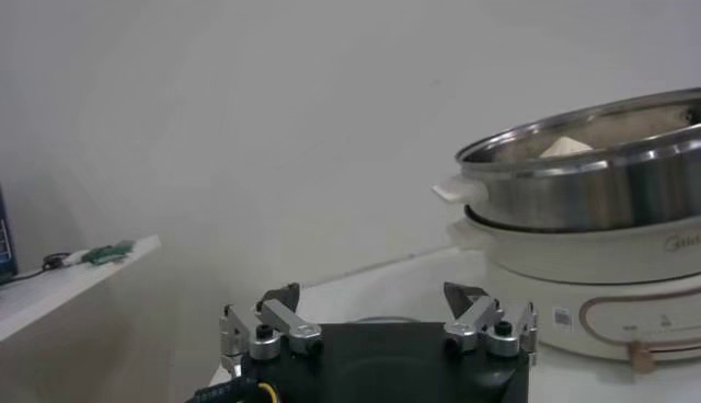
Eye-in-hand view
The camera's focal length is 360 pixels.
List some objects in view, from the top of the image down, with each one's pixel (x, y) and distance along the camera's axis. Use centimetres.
stainless steel steamer pot: [643, 167], 28.6 cm
white electric cooker: [592, 217], 31.5 cm

